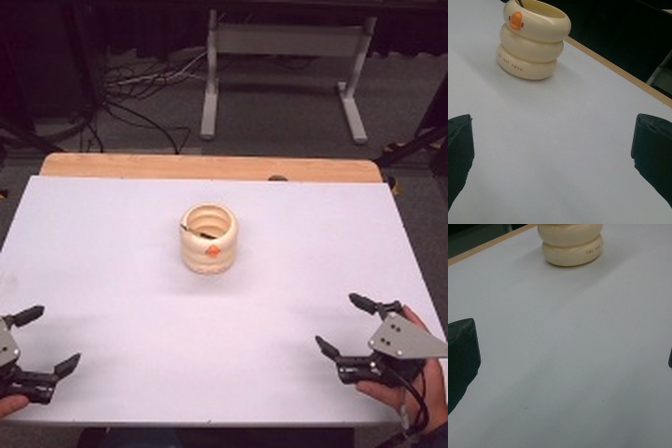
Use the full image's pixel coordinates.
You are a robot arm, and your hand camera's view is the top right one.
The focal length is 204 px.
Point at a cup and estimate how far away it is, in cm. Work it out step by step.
Location: (533, 39)
Edges: (500, 29), (562, 50)
Apparent span = √((562 − 500)² + (50 − 29)²) = 65 px
Actual span ≈ 9.9 cm
Depth = focal length × actual span / apparent span = 204 × 9.9 / 65 = 31.1 cm
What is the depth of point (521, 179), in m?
0.194
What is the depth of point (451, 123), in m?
0.083
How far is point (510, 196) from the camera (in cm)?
17.9
